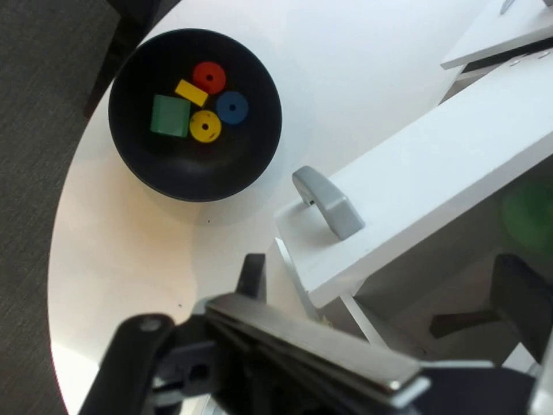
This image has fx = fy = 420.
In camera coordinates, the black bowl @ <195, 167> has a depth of 48.2 cm.
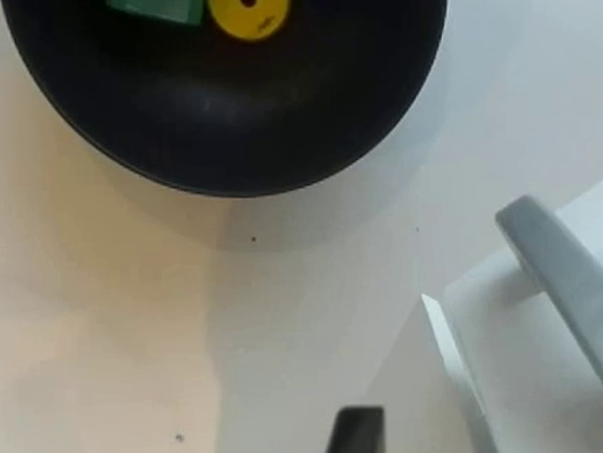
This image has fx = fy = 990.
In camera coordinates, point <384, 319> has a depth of 50.3 cm.
